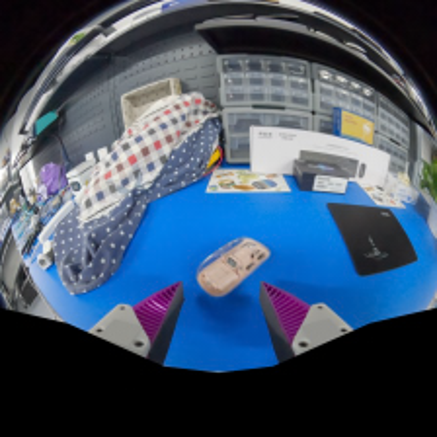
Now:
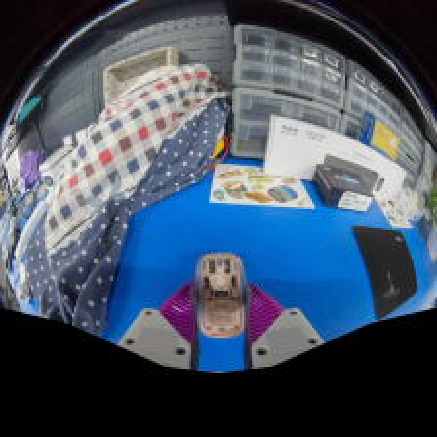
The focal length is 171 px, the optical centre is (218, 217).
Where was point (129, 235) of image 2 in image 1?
[146, 214]
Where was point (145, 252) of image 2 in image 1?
[157, 222]
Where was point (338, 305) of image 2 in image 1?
[307, 254]
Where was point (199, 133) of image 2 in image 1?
[198, 145]
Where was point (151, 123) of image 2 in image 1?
[162, 138]
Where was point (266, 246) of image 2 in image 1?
[244, 215]
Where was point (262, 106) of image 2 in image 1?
[245, 120]
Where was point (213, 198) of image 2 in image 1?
[209, 189]
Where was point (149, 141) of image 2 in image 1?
[161, 150]
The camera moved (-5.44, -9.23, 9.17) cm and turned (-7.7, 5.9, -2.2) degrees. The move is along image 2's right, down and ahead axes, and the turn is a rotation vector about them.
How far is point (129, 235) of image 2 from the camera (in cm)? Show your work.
Match in image 1: (146, 214)
Lens distortion: too large to triangulate
Depth ≈ 25.7 cm
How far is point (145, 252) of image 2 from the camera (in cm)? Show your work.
Match in image 1: (157, 222)
Lens distortion: too large to triangulate
Depth ≈ 23.5 cm
